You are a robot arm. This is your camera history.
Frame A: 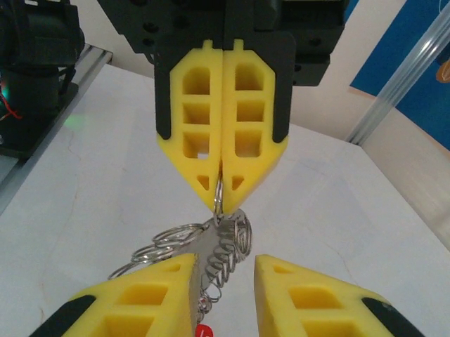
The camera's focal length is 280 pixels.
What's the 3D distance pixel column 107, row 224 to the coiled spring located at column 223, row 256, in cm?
22cm.
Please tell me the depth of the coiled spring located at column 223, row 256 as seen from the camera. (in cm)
11cm.
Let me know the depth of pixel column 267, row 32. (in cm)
10cm.
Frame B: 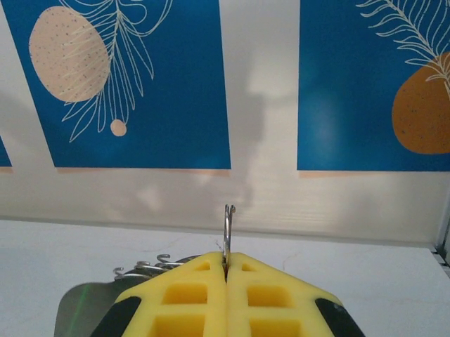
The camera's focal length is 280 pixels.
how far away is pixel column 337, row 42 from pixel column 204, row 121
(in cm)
25cm.
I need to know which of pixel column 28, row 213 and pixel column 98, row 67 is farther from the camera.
Pixel column 28, row 213.
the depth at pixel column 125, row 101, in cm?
53cm.
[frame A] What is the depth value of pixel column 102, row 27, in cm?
60cm.
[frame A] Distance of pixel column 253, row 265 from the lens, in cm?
32cm.
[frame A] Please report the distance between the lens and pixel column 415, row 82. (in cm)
71cm.
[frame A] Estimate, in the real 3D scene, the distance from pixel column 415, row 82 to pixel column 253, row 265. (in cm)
70cm.
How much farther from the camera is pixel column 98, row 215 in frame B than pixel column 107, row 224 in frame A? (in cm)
36cm.
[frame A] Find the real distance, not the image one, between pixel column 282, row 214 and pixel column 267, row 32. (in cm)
35cm.
